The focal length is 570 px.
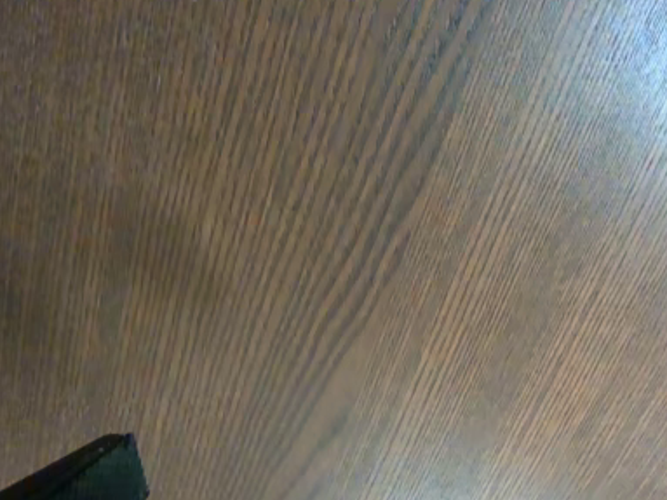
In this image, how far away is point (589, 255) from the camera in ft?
0.637

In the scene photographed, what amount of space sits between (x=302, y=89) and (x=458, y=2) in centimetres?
5.2

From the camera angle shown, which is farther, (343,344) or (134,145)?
(343,344)

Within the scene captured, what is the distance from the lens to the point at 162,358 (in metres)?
0.202

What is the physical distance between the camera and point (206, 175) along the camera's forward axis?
179mm

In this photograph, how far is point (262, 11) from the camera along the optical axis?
0.161 meters

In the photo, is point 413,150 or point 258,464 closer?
point 413,150

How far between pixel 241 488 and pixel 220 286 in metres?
0.089

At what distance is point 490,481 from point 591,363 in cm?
6.8

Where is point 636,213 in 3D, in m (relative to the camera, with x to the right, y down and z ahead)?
(0.108, -0.013, 0.189)

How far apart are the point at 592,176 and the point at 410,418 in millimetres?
114

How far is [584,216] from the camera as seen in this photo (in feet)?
0.618

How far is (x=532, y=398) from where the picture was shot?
8.57 inches

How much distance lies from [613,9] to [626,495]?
0.686 ft

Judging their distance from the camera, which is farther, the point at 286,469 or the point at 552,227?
the point at 286,469

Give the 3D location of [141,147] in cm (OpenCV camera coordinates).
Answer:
(-5.5, -3.0, 17.5)

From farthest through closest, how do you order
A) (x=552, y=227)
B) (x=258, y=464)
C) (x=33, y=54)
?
(x=258, y=464), (x=552, y=227), (x=33, y=54)

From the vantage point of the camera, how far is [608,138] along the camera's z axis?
178mm

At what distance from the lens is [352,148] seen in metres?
0.177

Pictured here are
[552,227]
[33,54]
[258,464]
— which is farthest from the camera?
[258,464]

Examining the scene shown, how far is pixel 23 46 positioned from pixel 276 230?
0.276 ft

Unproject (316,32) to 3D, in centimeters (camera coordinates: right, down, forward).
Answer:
(-0.4, -6.2, 16.4)

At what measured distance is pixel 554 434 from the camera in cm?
22.6
